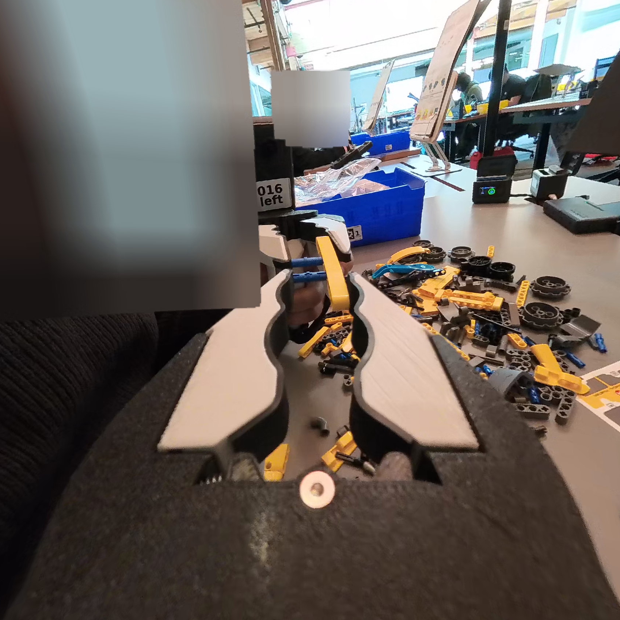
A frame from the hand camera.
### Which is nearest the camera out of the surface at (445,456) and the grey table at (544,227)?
the surface at (445,456)

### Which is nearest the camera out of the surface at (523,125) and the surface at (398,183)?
the surface at (398,183)

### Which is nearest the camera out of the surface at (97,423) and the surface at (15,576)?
the surface at (15,576)

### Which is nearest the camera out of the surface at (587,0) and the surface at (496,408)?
the surface at (496,408)

